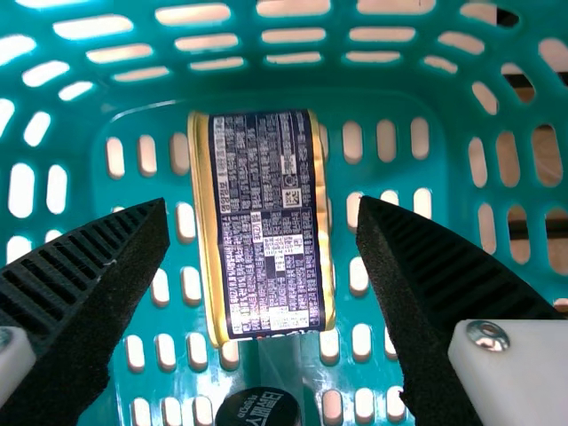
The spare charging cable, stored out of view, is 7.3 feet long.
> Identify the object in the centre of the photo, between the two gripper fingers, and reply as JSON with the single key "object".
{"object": "can"}
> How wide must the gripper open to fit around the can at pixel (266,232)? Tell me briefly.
The can at pixel (266,232): about 5.5cm.
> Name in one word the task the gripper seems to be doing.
Grasping
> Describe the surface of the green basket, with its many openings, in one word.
Perforated
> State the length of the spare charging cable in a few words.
7.3 feet
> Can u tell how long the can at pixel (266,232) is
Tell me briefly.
It's about 9.1cm long.
